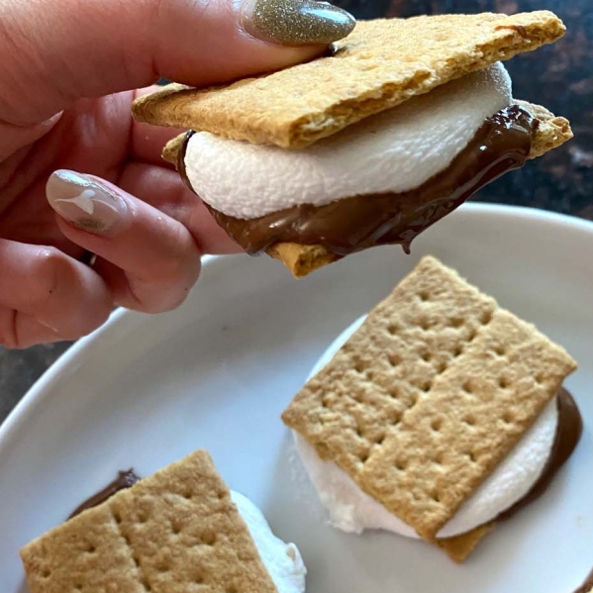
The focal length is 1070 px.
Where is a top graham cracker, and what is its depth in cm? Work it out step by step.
Pixel: (353, 77)
Edge pixels: (136, 117), (561, 23)
Span in the image = √((561 - 136)² + (117 - 23)²) = 435 px
Physical span ≈ 7.1 cm
Depth = focal length × physical span / span in the image = 1070 × 7.1 / 435 = 17.5 cm
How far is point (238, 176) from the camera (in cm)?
18.2
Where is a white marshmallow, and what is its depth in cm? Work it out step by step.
Pixel: (349, 151)
Edge pixels: (196, 192), (508, 103)
Span in the image = √((508 - 196)² + (192 - 103)²) = 324 px
Physical span ≈ 5.5 cm
Depth = focal length × physical span / span in the image = 1070 × 5.5 / 324 = 18.2 cm
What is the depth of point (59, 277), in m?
0.234
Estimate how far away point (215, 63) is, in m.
0.202
